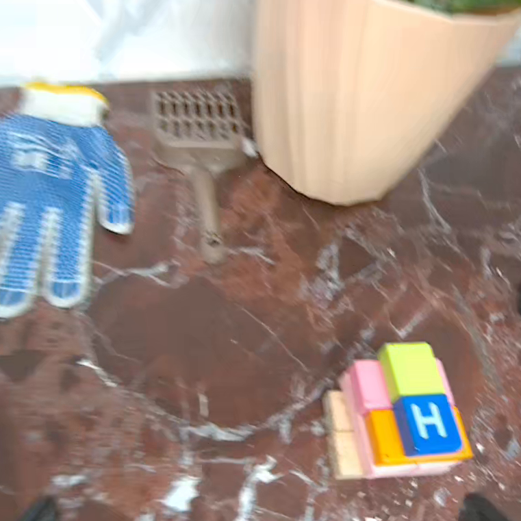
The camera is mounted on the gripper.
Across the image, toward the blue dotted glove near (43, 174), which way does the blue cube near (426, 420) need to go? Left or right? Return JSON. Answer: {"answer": "left"}
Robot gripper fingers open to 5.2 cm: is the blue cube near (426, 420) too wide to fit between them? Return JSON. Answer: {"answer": false}
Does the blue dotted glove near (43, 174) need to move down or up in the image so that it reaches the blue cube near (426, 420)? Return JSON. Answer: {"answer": "down"}
